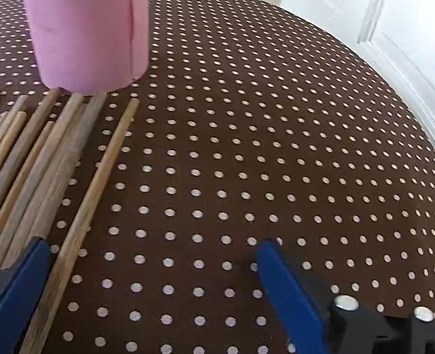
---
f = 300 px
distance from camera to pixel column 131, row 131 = 0.152 meters
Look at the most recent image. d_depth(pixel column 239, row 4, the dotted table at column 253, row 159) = 0.153 meters
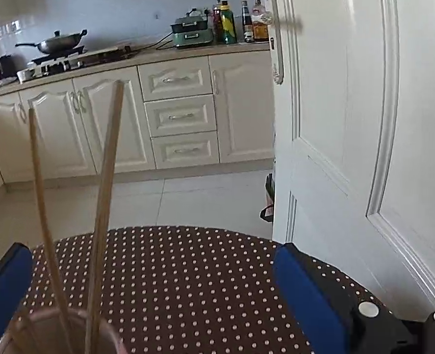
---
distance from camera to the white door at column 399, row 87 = 0.313 meters
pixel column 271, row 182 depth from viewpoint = 1.373 meters
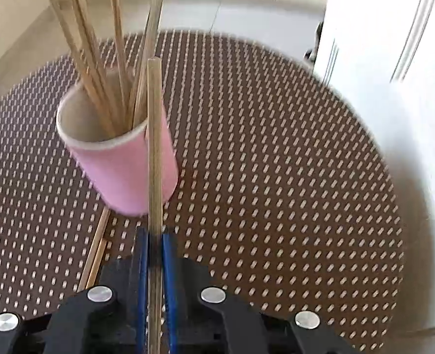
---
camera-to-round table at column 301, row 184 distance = 0.291 meters
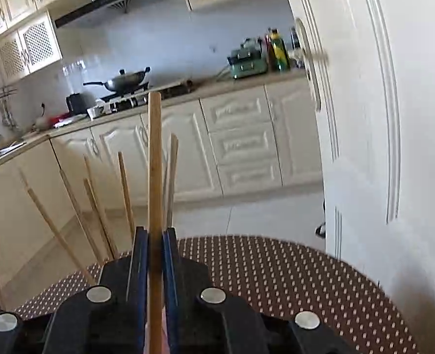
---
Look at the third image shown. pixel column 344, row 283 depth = 0.244 meters
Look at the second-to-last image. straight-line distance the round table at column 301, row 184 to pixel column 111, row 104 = 0.190 meters
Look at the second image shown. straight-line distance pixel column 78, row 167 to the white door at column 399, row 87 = 1.854 meters
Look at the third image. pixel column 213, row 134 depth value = 0.322 meters
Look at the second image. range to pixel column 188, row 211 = 1.573 meters
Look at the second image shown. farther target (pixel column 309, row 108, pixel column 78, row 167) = Pixel column 78, row 167
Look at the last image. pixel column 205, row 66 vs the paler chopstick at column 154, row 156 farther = Pixel column 205, row 66
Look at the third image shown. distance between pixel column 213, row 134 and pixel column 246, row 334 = 0.266 meters
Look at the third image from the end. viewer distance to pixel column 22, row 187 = 1.820 meters
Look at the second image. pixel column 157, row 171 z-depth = 1.837 meters
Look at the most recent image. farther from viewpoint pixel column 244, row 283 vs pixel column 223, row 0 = Pixel column 223, row 0
